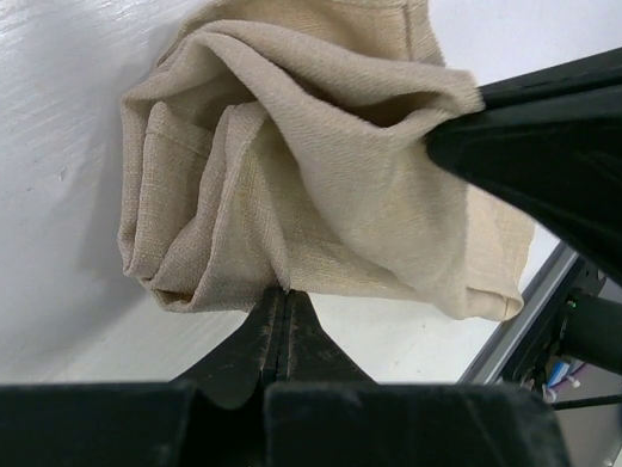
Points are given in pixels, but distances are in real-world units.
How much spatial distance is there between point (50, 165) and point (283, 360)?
9.7 centimetres

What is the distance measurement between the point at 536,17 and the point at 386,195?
264 millimetres

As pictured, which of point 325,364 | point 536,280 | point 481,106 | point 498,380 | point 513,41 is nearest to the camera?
point 325,364

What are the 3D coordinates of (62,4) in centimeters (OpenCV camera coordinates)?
(-6.9, -6.4, 13.0)

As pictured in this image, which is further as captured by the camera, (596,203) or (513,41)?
(513,41)

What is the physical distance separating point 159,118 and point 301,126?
5.0cm

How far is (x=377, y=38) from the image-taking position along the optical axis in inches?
4.93

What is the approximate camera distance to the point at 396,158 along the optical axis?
0.376ft

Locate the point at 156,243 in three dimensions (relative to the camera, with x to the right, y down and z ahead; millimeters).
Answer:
(-46, 3, 138)

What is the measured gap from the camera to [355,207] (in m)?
0.124

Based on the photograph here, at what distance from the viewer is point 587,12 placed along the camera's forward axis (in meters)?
0.361

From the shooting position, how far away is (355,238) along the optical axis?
0.133m

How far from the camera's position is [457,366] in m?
0.339

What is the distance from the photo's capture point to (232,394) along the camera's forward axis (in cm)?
6.8

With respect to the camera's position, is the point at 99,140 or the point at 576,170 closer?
the point at 576,170

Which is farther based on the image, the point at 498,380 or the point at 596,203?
the point at 498,380

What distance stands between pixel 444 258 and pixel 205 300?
72 millimetres

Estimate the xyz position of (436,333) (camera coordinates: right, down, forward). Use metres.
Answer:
(0.083, 0.066, 0.307)

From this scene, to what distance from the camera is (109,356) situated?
161 mm

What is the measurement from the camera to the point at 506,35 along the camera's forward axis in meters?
0.291

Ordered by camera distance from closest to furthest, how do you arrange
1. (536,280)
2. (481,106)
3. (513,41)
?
(481,106) < (513,41) < (536,280)

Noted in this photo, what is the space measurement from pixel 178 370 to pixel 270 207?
86 mm

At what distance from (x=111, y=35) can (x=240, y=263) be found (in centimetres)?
7.9
